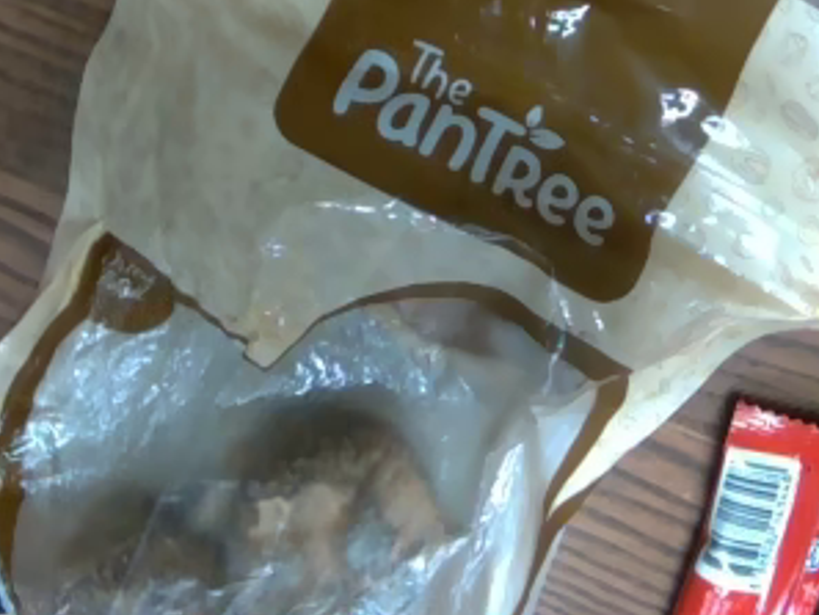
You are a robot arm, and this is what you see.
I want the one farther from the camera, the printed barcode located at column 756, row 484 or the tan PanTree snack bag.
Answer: The printed barcode.
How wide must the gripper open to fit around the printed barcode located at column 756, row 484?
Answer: 1.5 cm.
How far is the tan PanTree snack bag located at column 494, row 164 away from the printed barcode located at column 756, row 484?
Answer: 9.5 cm.
